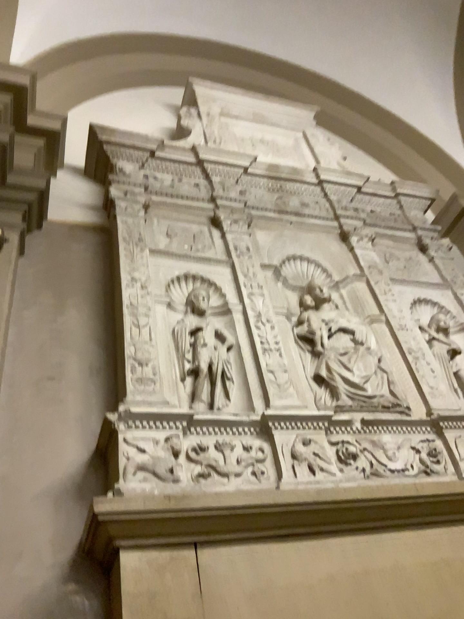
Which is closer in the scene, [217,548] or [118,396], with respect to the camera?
[217,548]

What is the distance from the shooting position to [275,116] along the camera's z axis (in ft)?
12.3

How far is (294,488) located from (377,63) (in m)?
3.73

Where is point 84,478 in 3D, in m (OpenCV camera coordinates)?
(-0.52, 0.60, 1.82)

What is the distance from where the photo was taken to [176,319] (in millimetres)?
2258

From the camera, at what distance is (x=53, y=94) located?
324 centimetres

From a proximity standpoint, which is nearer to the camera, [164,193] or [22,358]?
[22,358]

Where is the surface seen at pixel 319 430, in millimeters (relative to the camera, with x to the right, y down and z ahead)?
(333, 473, 2012)

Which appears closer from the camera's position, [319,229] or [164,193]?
[164,193]

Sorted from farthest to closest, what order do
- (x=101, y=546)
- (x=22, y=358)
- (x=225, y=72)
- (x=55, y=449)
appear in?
(x=225, y=72) > (x=22, y=358) > (x=55, y=449) > (x=101, y=546)

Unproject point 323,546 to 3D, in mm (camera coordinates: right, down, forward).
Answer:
(292, 764, 1669)

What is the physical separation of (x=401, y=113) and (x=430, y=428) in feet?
9.71

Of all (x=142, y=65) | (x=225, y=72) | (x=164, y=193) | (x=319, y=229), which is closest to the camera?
(x=164, y=193)

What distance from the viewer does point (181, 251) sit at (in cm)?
258

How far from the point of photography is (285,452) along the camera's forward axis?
1896 millimetres

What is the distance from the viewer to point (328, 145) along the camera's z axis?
12.0 feet

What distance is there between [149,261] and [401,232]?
5.69 ft

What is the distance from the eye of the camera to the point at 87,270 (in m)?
2.49

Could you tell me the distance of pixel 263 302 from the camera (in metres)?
2.43

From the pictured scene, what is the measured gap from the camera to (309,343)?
239 centimetres

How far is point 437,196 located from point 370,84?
4.06 ft

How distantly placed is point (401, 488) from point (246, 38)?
12.1 feet

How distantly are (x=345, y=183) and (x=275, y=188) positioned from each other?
519 millimetres
